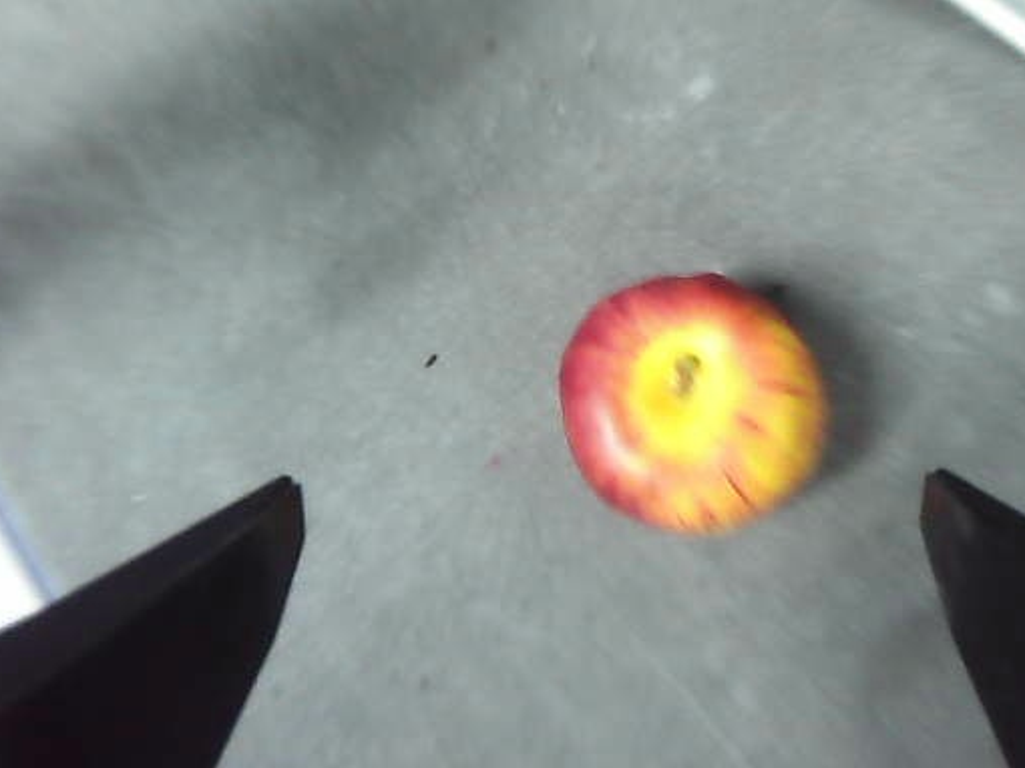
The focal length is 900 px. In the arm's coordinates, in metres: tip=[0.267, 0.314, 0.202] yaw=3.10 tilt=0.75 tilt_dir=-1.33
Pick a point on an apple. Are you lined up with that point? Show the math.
Apple: at (692, 401)
Going straight down, the gripper lands at: (748, 566)
Gap right in the image: about -0.007 m
Gap up in the image: about 0.038 m
Image right, in the arm's axes = (cos(yaw), sin(yaw)) = (cos(3.10), sin(3.10)) = (-0.999, 0.042)
Image up, in the arm's axes = (-sin(yaw), cos(yaw)) = (-0.042, -0.999)
Move = gap right * image right + gap up * image up = -0.007 * (-0.999, 0.042) + 0.038 * (-0.042, -0.999) = (0.005, -0.038) m
Goal = tip + move = (0.267, 0.314) + (0.005, -0.038) = (0.272, 0.276) m
Distance to move = sqrt(0.005^2 + (-0.038)^2) = 0.038 m
Lined up (within 0.02 m)? 0.038 >= 0.02, so no
